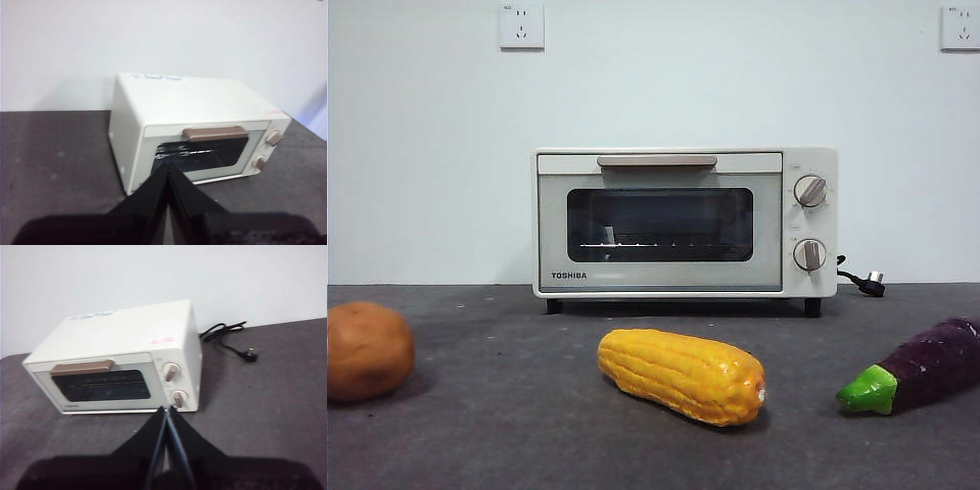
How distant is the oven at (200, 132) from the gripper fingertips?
~29.7cm

